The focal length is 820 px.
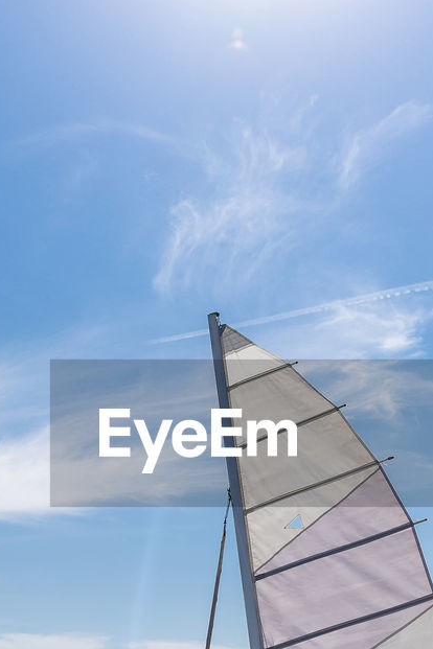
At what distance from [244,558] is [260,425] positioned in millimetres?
2222

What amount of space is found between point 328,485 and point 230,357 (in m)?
2.71

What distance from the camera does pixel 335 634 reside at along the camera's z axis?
493 inches

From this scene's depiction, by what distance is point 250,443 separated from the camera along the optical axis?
13484mm

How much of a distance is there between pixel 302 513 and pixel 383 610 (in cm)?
203

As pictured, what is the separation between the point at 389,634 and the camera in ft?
41.8

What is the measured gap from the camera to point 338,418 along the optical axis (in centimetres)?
1351

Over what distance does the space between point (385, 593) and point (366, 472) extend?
1.96 metres

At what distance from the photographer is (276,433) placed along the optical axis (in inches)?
530

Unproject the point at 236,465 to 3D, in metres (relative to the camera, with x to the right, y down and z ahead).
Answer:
(0.34, 2.37, 13.31)

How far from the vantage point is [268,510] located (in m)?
13.0

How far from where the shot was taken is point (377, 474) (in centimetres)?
1337

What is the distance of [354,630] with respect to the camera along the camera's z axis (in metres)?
12.6

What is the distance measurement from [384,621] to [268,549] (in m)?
2.21

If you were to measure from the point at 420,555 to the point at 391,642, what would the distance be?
148 centimetres

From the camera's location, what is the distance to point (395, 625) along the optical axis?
1278cm

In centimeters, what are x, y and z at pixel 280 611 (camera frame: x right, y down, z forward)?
(103, 459, 1251)

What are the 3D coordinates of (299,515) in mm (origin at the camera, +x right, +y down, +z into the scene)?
(1348, 3132, 12963)
